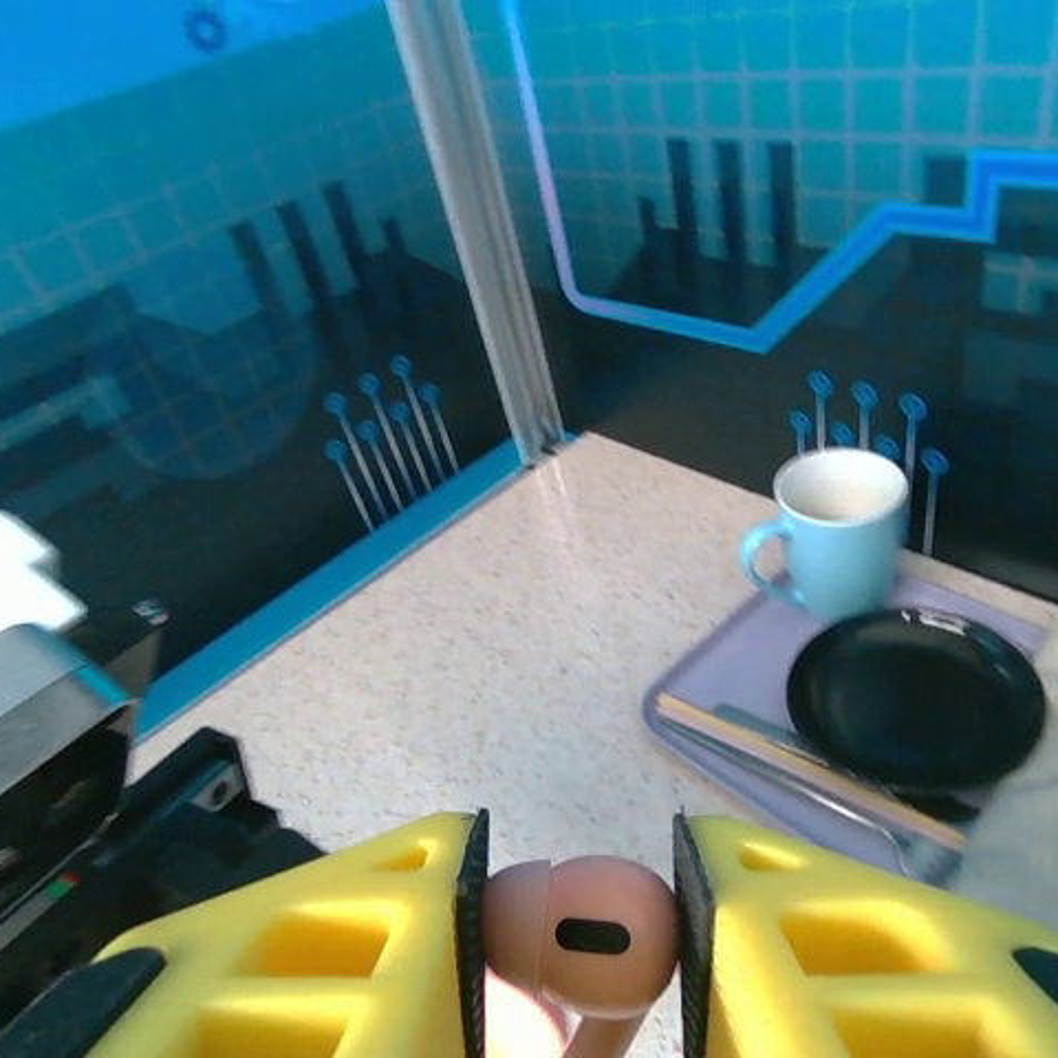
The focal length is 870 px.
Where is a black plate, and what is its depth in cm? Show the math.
Position in the image: (915, 699)
Edge pixels: (787, 700), (1043, 700)
Apparent size = 1043 - 787 = 256 px
True size ~ 14.7 cm
Depth = focal length * true size / apparent size = 870 * 14.7 / 256 = 50.0 cm
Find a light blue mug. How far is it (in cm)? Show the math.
Position in the image: (843, 497)
Edge pixels: (798, 603), (873, 453)
Apparent size = sqrt((873 - 798)**2 + (603 - 453)**2) = 168 px
True size ~ 11.5 cm
Depth = focal length * true size / apparent size = 870 * 11.5 / 168 = 59.6 cm
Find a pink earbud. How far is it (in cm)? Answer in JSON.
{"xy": [578, 931], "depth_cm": 8.5}
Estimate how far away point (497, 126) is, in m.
0.742
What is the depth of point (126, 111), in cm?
58.8
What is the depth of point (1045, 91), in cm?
43.5
